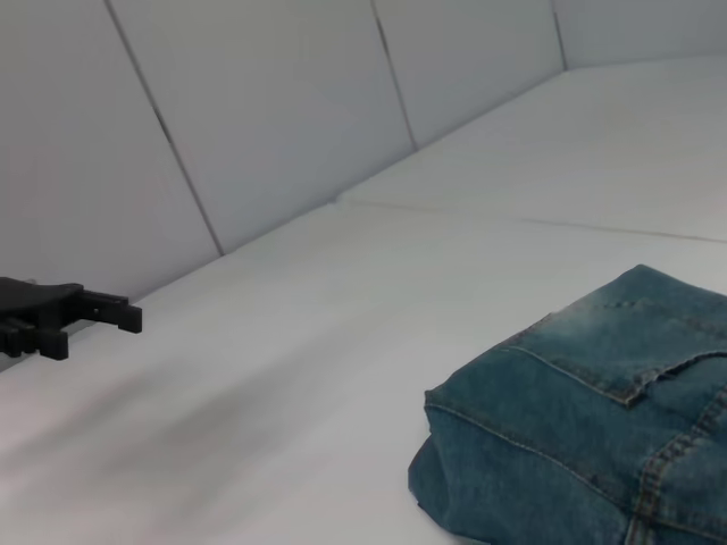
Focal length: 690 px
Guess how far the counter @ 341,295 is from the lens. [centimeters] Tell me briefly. From the viewpoint of this photo, the counter @ 341,295 is 72 centimeters away.
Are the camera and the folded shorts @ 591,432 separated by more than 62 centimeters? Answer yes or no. No
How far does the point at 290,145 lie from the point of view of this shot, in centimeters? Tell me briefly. Relative to the camera, the point at 290,145 sits at a depth of 99 centimeters.
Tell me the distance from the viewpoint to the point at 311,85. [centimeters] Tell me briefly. The distance between the lens and the point at 311,85 is 99 centimeters.
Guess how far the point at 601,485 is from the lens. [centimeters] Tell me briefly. The distance between the lens and the point at 601,485 is 33 centimeters.
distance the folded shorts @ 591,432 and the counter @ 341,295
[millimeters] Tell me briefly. A string stretched from the folded shorts @ 591,432 to the counter @ 341,295 would measure 402 millimeters.
